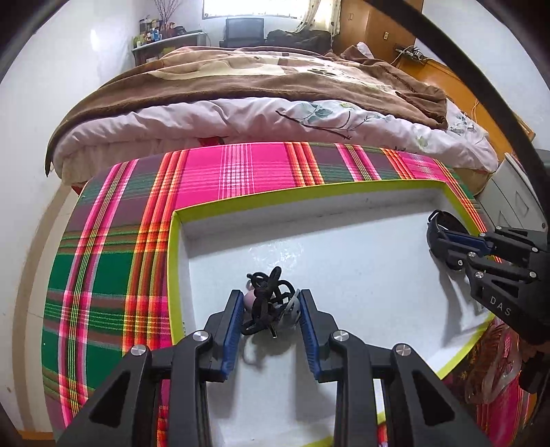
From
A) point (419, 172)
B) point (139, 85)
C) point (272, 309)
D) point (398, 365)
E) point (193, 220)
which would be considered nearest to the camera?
point (398, 365)

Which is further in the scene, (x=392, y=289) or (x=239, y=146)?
(x=239, y=146)

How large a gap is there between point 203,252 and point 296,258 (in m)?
0.07

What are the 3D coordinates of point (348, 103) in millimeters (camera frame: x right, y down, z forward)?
(208, -378, 466)

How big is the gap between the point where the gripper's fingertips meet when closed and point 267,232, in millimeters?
49

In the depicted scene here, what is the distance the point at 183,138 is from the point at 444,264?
542 mm

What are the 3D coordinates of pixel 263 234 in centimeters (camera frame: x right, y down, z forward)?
(-0.7, -0.5, 15.7)

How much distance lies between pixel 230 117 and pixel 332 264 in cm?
42.2

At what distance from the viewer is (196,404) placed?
0.04 metres

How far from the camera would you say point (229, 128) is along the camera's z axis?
42.7 cm

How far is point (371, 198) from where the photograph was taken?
0.555 feet

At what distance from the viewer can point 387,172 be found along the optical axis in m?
0.23

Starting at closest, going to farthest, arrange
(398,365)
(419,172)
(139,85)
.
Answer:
(398,365)
(419,172)
(139,85)

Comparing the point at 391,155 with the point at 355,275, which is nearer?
the point at 355,275

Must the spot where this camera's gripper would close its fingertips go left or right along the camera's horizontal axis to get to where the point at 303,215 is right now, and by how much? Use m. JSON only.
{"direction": "right", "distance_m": 0.024}

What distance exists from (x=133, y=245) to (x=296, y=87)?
610mm

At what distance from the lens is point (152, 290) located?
0.425 feet

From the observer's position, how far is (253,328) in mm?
105

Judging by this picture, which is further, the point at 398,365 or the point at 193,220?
the point at 193,220

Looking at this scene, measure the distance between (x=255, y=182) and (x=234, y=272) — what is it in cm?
9.3

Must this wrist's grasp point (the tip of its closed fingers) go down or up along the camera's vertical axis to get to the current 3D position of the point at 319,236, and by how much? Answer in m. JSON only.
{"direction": "up", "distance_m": 0.038}

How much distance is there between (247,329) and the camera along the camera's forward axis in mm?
109

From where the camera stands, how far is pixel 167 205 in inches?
6.77

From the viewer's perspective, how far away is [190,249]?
0.14m

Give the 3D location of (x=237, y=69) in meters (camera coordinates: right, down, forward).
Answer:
(-0.138, -0.678, 0.623)

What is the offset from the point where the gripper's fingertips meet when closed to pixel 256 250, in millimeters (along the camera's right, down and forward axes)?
(-12, -28, 20)

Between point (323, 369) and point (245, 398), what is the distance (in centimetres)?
6.8
